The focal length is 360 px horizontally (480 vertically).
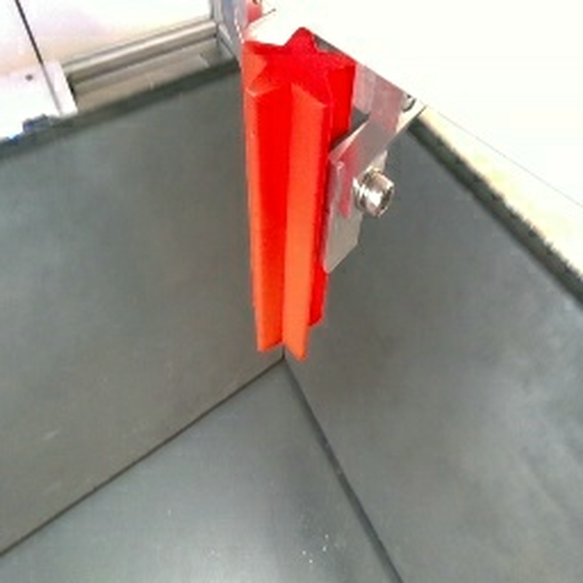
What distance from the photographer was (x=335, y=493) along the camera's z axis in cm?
32.2

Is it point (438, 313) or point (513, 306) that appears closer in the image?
point (513, 306)

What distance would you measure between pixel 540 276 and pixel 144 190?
308mm

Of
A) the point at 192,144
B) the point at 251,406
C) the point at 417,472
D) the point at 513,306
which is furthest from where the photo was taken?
the point at 251,406

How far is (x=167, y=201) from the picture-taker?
305mm

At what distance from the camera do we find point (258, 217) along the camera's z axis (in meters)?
0.132

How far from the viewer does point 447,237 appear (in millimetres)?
289

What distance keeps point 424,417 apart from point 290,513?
0.131 meters

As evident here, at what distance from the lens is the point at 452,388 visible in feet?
0.904

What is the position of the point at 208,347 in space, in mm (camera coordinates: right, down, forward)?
(-72, 37, 335)

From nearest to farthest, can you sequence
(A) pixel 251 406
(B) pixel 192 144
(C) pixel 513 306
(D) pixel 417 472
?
1. (C) pixel 513 306
2. (D) pixel 417 472
3. (B) pixel 192 144
4. (A) pixel 251 406

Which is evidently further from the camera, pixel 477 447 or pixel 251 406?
pixel 251 406

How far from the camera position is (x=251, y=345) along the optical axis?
0.354 metres

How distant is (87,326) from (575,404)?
1.179 feet

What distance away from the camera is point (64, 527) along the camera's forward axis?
30.0 cm

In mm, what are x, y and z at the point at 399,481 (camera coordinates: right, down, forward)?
(94, 115, 291)

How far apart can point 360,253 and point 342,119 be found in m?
0.220

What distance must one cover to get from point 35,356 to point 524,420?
0.367m

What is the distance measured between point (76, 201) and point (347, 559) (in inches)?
12.22

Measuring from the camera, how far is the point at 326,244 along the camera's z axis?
136mm

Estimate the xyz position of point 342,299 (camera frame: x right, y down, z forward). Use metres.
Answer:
(0.055, 0.004, 0.336)

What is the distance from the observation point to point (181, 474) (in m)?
0.323

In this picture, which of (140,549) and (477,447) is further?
(140,549)
